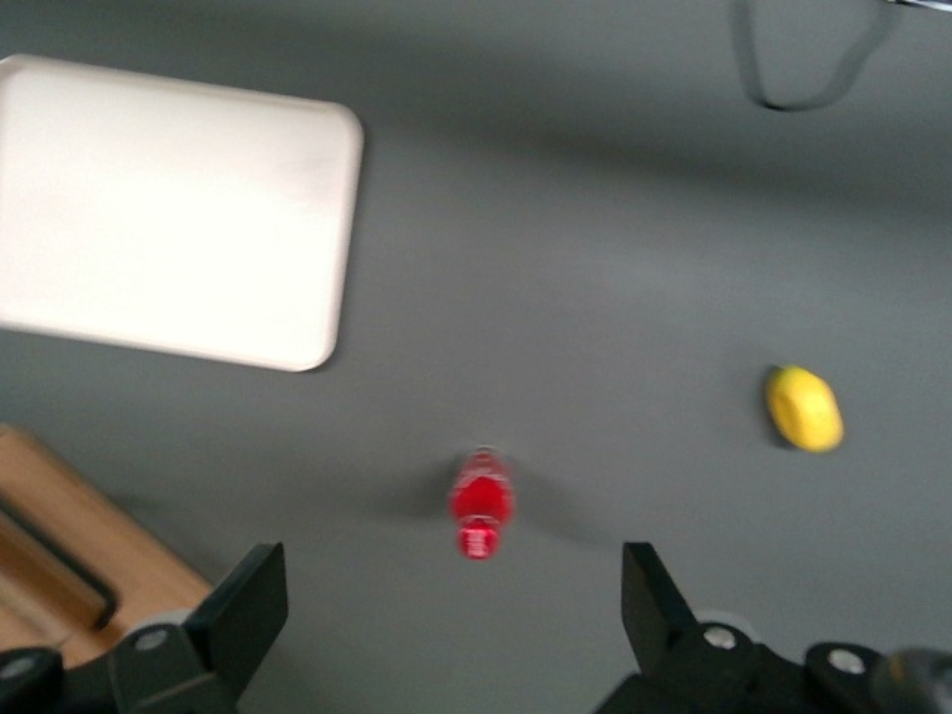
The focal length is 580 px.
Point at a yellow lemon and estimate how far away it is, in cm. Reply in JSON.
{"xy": [803, 409], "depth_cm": 54.9}
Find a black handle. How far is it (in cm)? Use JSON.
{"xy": [85, 576], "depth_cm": 52.0}
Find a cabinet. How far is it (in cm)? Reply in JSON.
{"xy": [104, 543], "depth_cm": 56.9}
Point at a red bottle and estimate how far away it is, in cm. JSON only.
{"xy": [482, 503], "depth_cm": 46.4}
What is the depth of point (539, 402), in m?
0.60
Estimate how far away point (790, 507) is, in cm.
60.7
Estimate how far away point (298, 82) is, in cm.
57.1
